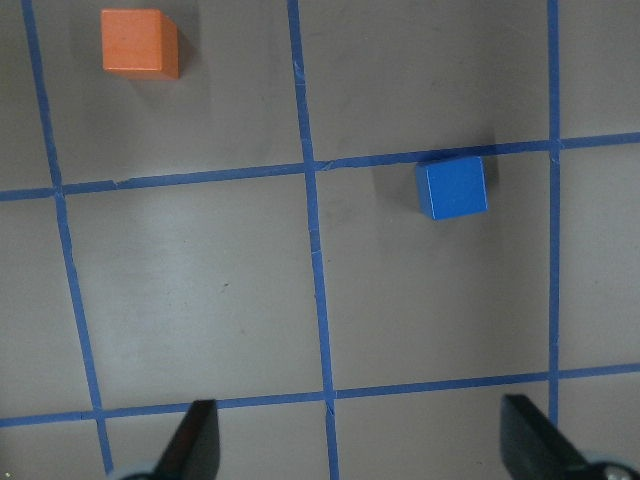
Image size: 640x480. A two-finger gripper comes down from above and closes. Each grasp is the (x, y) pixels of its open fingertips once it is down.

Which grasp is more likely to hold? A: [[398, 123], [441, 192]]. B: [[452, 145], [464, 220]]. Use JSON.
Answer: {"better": "B", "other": "finger_hits_object"}

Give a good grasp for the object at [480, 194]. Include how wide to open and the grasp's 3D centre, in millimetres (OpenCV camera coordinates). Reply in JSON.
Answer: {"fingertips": [[409, 193], [485, 178]], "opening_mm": 71, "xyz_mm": [117, -50, 433]}

